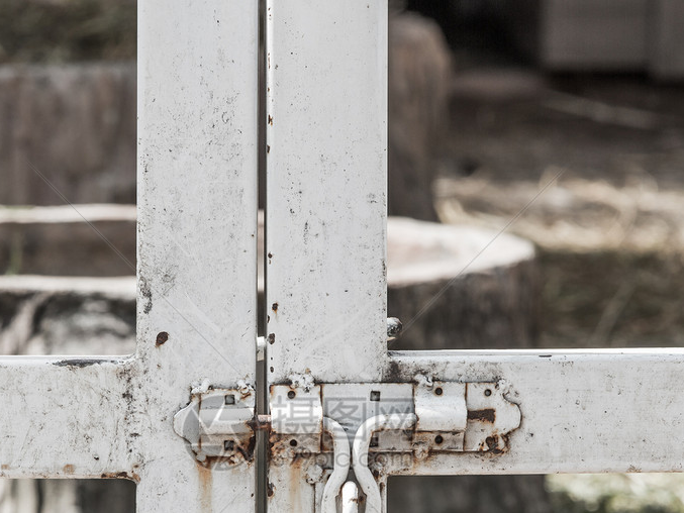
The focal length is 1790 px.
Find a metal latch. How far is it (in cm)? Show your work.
Position in the image: (379, 433)
Edge pixels: (276, 457), (506, 399)
Apparent size = sqrt((506 - 276)^2 + (457 - 399)^2) = 237 px
True size: about 9.9 cm
Depth = focal length * true size / apparent size = 1790 * 9.9 / 237 = 74.8 cm
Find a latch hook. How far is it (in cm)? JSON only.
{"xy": [362, 479], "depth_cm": 74.1}
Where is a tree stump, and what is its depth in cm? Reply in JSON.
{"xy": [464, 318], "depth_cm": 168.1}
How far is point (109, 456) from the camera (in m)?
0.749
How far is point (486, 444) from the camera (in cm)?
75.1
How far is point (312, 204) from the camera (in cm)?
73.3
